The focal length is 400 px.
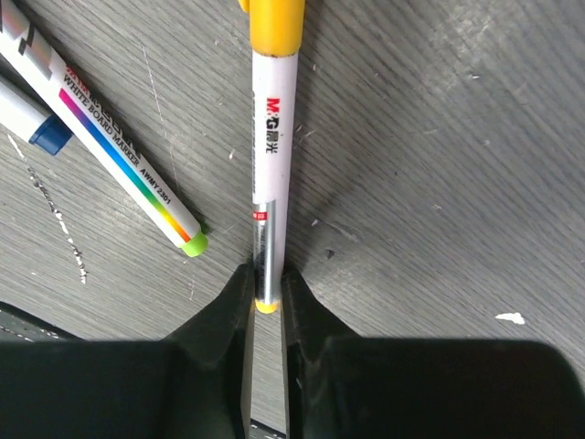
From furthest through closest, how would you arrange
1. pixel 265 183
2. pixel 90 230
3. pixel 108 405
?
1. pixel 90 230
2. pixel 265 183
3. pixel 108 405

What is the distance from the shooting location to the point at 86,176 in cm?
12.9

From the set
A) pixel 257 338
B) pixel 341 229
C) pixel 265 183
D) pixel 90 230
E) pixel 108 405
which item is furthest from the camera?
pixel 257 338

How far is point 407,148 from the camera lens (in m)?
0.104

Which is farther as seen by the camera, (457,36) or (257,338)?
(257,338)

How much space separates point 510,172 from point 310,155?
0.052 meters

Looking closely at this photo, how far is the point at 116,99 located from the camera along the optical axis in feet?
0.348

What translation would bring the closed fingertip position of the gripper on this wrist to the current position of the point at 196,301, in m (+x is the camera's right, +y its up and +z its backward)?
(-0.033, -0.016, -0.024)

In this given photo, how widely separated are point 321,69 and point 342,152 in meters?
0.023

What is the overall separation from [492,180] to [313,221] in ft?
0.171

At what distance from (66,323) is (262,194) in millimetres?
168

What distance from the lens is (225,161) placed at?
4.57 inches

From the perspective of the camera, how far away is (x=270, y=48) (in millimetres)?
82

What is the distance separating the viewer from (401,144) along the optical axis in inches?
4.07

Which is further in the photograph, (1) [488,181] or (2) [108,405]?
(1) [488,181]

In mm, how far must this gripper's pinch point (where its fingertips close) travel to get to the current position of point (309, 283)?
17

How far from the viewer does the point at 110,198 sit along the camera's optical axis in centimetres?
13.5

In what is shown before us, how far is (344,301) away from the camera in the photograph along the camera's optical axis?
156 mm

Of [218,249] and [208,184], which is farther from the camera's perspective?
[218,249]

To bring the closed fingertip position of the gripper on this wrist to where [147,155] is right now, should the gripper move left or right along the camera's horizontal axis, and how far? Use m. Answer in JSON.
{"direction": "left", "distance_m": 0.034}

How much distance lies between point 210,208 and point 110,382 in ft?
0.335

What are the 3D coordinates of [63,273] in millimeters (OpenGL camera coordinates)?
(-105, -24, -175)

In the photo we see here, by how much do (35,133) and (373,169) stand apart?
0.310 ft

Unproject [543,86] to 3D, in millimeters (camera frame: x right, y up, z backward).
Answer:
(55, 29, -89)

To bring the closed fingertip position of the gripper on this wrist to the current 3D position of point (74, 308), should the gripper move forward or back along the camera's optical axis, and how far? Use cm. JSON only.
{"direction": "forward", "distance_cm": 4.8}

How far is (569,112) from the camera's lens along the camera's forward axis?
0.092 metres

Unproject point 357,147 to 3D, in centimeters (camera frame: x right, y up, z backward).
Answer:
(1.7, 1.9, -10.6)
